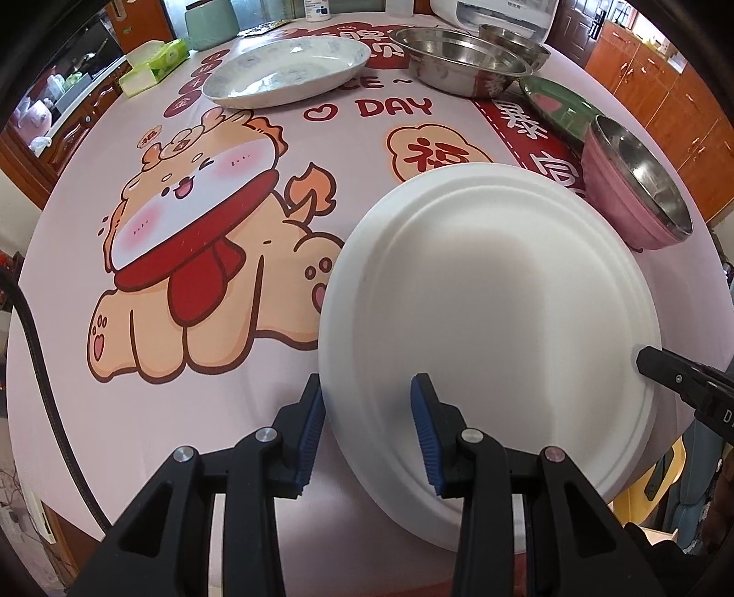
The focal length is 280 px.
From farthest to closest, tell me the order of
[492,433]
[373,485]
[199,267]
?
[199,267]
[492,433]
[373,485]

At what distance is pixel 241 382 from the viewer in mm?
131

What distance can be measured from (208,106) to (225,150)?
116 millimetres

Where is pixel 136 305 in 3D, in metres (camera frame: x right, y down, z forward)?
(-0.154, -0.004, 0.144)

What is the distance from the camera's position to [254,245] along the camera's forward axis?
0.509 feet

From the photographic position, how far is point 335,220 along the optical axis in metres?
0.160

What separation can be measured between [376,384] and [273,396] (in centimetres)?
5.2

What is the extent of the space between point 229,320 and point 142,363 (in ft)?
0.229

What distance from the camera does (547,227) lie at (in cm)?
15.0

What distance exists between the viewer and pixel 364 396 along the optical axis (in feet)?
0.369

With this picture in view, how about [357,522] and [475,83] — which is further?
[475,83]

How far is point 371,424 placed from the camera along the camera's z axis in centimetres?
10.7

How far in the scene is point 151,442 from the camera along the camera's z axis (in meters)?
0.118

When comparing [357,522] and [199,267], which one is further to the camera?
[199,267]

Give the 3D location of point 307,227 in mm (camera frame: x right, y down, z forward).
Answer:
(-34, -49, 159)

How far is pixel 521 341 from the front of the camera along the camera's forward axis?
5.23 inches

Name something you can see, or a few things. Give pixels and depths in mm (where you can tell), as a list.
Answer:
- patterned porcelain plate (288, 69)
- tissue box (153, 64)
- green canister (211, 23)
- big white plate (496, 299): 140 mm
- white appliance (491, 11)
- wide steel bowl (458, 60)

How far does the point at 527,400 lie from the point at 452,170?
0.137 m
